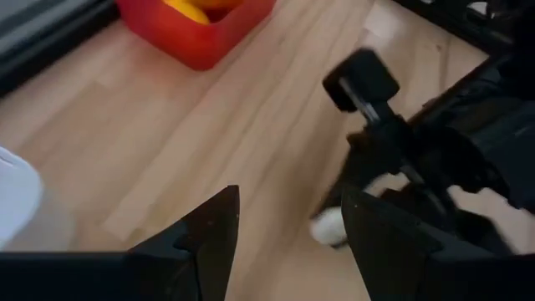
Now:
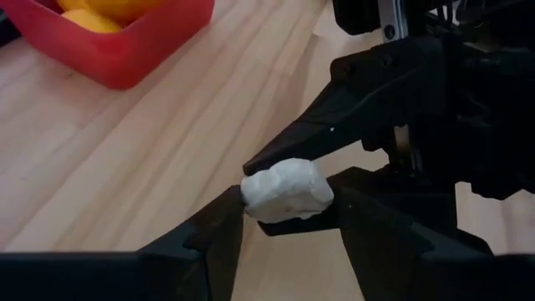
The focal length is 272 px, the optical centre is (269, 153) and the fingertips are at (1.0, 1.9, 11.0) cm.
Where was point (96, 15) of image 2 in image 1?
[190, 5]
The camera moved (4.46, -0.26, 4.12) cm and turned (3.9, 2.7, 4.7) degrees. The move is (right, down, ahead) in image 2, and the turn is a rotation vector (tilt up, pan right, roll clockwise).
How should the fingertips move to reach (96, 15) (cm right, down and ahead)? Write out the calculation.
Same point in image 1: (190, 5)
Lens distortion: small
Without the rotation = (190, 5) rotated by (-3.9, -2.7, -4.7) degrees = (168, 33)
Shift in x = 168 - 96 = 72 px
Pixels from centre = 168 - 269 = -101 px
Depth = (focal length * move right - pixels from centre * move ahead) / shift = (272 * 4.46 - (-101) * 4.12) / 72 = (1213.12 - (-416.12)) / 72 = 1629.24 / 72 = 22.6 cm
Right of the camera: about -14.6 cm
Down from the camera: about -11.6 cm
Offset = (right, down, depth) - fingertips = (-14.6, -11.6, 22.6) - (1.0, 1.9, 11.0) = (-15.6, -13.5, 11.6) cm
Between the fingers? no
